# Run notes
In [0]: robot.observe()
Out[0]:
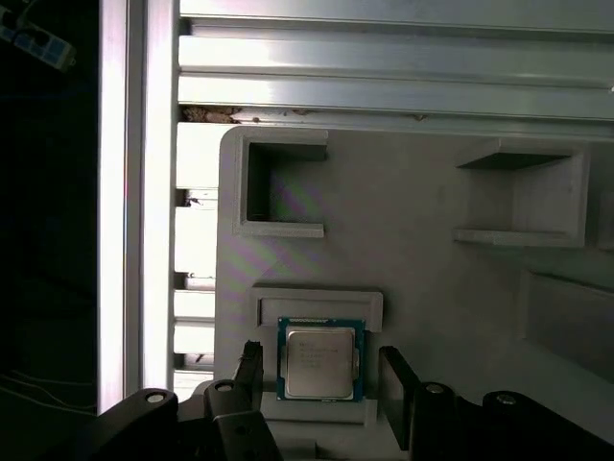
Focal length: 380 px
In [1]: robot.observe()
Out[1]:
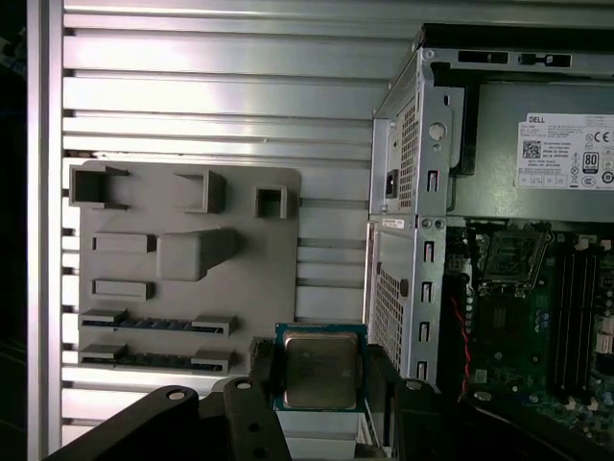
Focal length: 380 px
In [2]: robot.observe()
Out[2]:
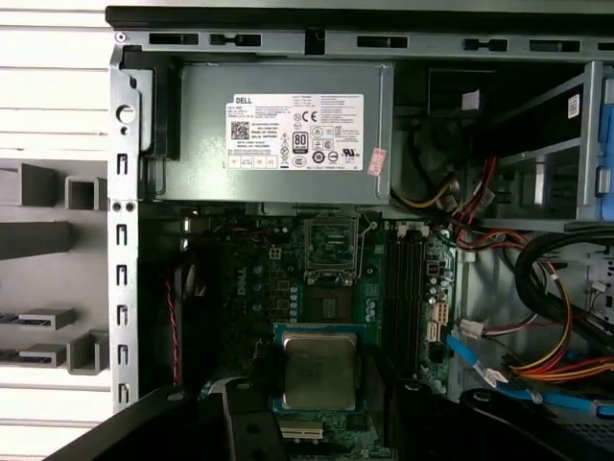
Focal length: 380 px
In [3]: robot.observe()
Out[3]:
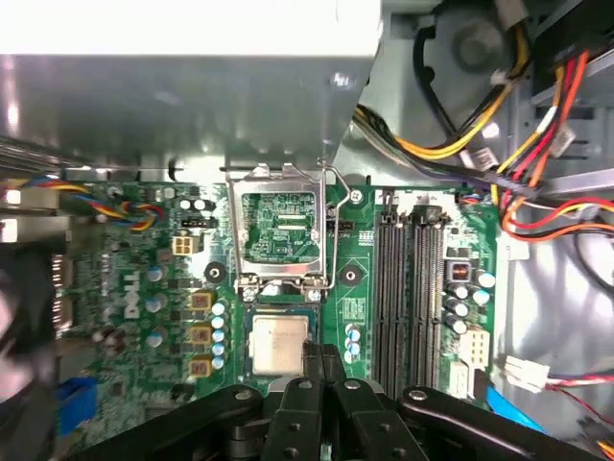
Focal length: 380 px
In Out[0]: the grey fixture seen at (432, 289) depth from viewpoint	0.176 metres
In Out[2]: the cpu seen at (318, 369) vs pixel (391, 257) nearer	The cpu seen at (318, 369)
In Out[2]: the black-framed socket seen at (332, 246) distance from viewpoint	0.363 metres
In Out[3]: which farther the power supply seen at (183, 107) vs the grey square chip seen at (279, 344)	The grey square chip
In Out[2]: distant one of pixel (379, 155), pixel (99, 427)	Pixel (379, 155)
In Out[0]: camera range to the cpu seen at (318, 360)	0.165 metres
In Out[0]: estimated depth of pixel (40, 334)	1.050 metres
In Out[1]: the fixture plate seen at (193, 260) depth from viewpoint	0.236 metres
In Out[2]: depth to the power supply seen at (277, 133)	0.217 metres
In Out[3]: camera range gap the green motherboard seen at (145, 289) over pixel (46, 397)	0.052 metres
